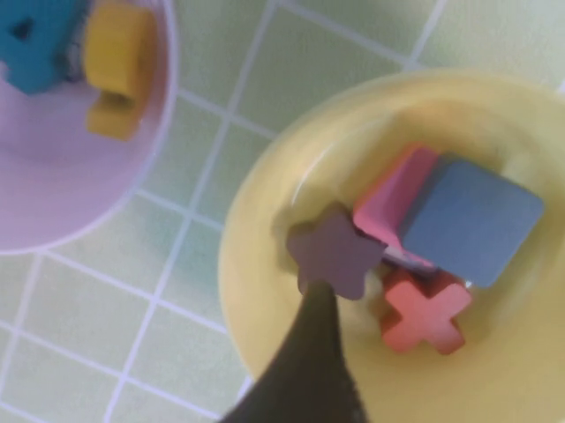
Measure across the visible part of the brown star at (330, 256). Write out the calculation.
True span ≈ 3.2 cm
Opposite edges: (296, 224), (364, 288)
Span in the image = √((364 - 296)² + (288 - 224)²) = 93 px
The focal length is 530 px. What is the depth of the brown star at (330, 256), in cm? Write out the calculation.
Depth = focal length · true span / span in the image = 530 · 3.2 / 93 = 18.2 cm
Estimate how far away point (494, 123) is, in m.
0.170
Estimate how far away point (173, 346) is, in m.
0.224
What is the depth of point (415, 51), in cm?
17.6
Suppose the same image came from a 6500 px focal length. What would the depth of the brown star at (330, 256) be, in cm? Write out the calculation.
Depth = focal length · true span / span in the image = 6500 · 3.2 / 93 = 223.7 cm
